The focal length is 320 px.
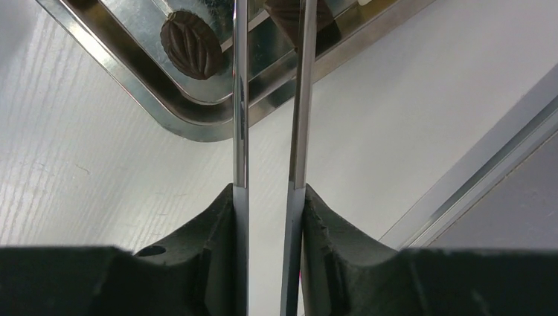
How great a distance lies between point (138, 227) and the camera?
0.232 meters

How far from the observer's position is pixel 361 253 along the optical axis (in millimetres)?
71

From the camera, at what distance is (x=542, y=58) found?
0.611ft

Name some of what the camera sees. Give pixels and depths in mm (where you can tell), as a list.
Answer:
- dark leaf-patterned chocolate (190, 44): 154 mm
- metal tweezers (239, 85)

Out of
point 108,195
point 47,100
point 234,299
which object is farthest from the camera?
point 108,195

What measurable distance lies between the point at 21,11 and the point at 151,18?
65 millimetres

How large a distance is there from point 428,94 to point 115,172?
203mm

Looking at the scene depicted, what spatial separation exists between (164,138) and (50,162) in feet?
0.250

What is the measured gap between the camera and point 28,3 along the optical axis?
0.155 m

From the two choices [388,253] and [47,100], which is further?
[47,100]

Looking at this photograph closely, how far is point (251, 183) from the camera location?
0.715 feet

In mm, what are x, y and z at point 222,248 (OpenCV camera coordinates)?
(-16, 25, 89)

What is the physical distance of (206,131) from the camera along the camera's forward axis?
7.25 inches

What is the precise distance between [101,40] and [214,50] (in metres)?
0.056

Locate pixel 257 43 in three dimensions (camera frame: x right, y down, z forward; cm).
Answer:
(-1.2, -6.1, 17.1)

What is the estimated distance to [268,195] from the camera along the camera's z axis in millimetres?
224

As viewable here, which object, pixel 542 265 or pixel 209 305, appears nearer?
pixel 542 265

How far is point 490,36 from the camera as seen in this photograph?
0.178 meters
